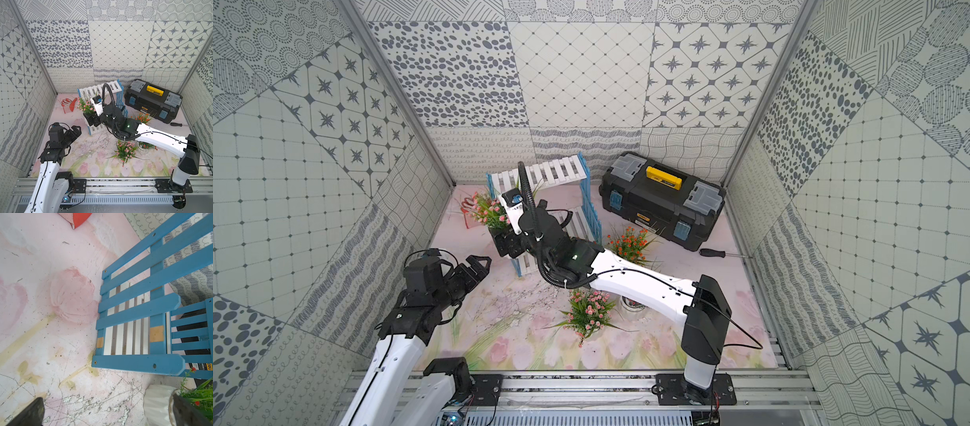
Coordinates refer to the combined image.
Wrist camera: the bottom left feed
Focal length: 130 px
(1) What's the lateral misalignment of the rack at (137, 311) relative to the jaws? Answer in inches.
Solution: 1.7 inches to the right
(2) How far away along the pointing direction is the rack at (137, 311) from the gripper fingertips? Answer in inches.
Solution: 5.0 inches
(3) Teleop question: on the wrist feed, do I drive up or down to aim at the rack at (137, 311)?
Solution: up
